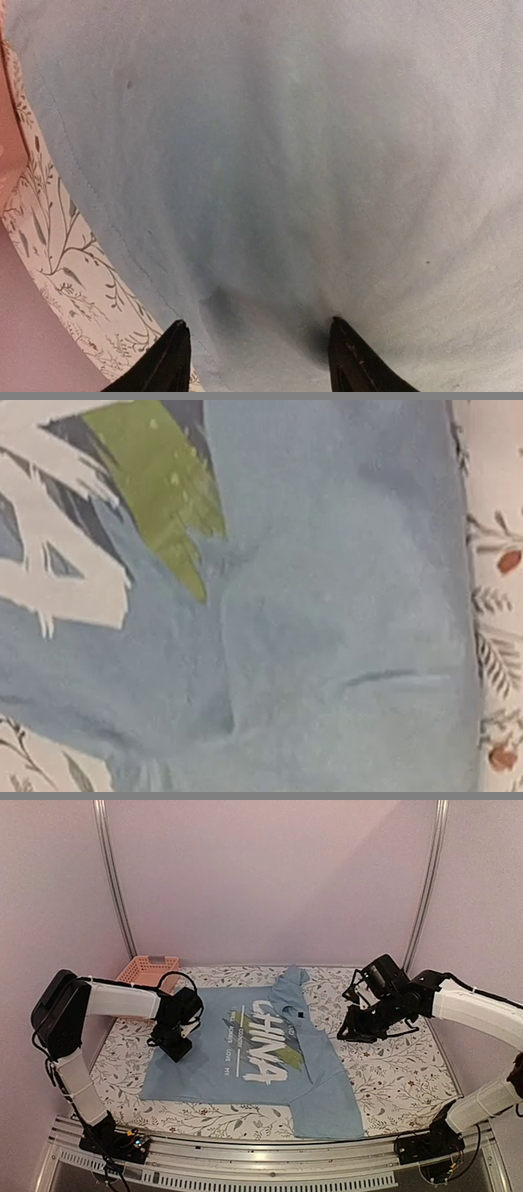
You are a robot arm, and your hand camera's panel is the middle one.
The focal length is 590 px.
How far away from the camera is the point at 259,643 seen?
0.823ft

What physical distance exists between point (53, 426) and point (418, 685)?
0.214m

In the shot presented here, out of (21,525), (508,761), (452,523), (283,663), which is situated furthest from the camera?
(21,525)

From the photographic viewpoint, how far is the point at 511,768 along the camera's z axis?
22.0 cm

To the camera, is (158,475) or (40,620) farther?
(40,620)

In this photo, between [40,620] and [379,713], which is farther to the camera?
[40,620]

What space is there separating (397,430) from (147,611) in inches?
5.71

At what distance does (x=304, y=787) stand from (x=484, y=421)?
17.2 centimetres

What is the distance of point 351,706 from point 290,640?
37 millimetres

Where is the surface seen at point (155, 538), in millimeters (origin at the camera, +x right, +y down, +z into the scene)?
(-48, -26, 263)

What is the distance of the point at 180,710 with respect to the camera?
27.5 centimetres

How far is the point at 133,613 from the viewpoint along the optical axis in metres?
0.276

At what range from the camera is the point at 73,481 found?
278 millimetres

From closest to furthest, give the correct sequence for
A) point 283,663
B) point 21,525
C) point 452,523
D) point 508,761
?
point 452,523 → point 508,761 → point 283,663 → point 21,525

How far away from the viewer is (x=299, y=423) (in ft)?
0.654

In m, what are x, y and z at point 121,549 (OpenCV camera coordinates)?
(-0.066, -0.021, 0.273)

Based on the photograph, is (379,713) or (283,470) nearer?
(283,470)

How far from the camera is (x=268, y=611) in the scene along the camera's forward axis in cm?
24.1

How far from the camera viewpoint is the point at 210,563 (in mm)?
254

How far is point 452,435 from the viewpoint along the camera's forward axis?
0.667ft

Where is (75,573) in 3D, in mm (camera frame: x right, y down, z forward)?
(-94, -10, 287)

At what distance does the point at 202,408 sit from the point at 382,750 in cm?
15.8

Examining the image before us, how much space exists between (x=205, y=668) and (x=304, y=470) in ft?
0.344
